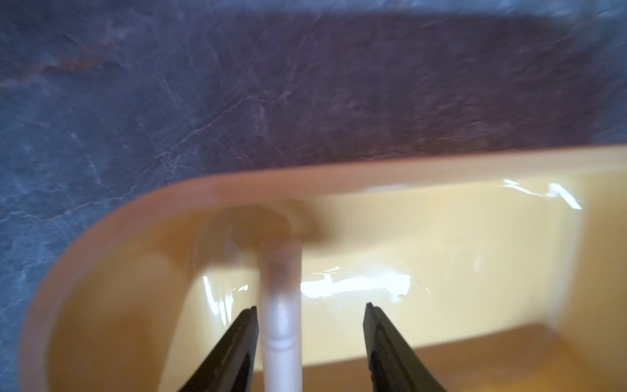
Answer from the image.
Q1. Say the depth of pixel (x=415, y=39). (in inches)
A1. 4.1 in.

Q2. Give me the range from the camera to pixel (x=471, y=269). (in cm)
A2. 13.2 cm.

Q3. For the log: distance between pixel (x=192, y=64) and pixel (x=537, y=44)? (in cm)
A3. 16.7 cm.

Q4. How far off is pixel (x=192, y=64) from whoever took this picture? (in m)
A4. 0.095 m.

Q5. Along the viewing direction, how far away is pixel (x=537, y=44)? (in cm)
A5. 11.1 cm.

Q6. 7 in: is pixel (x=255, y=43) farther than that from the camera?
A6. No.

